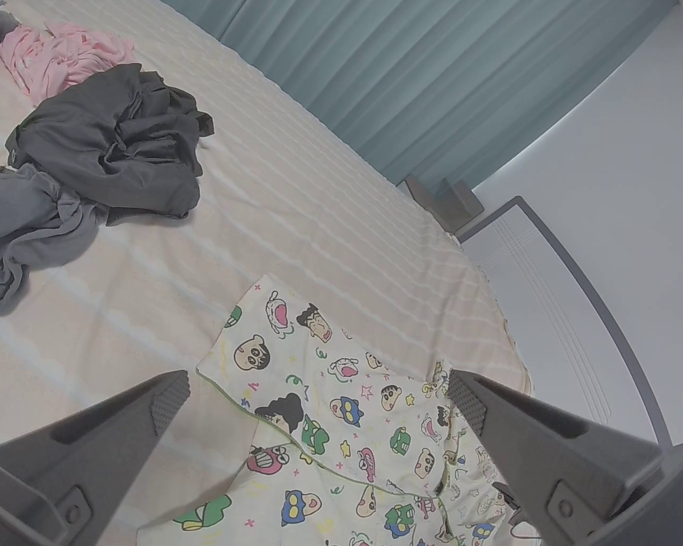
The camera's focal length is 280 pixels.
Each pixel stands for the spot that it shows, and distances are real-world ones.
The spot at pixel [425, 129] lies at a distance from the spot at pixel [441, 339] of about 1.22 m.
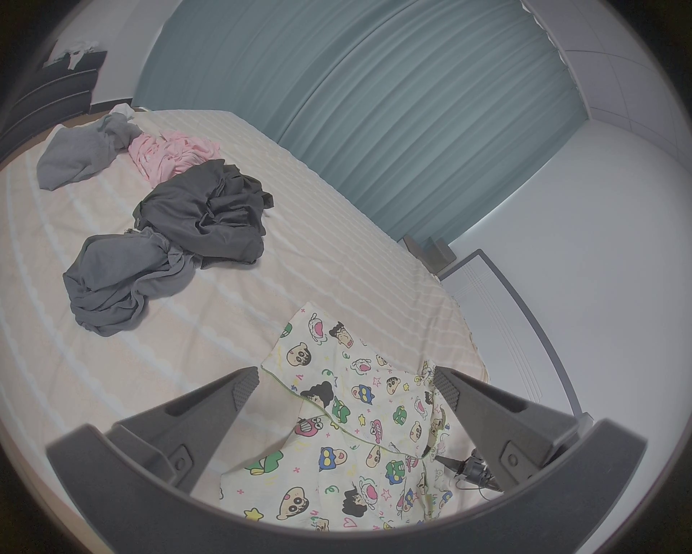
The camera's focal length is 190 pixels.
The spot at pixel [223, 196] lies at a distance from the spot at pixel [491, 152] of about 1.80 m.
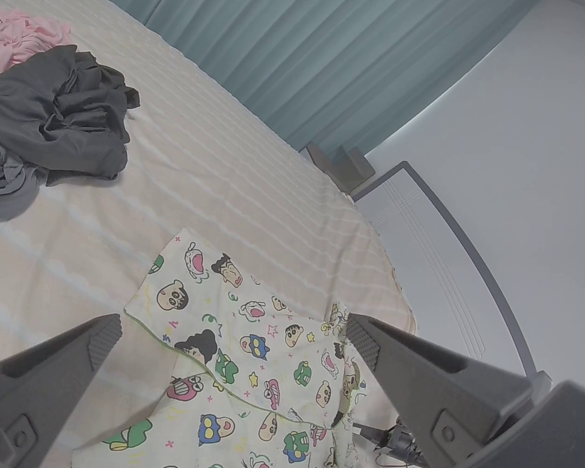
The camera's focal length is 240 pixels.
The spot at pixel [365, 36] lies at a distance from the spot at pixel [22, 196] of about 1.66 m.
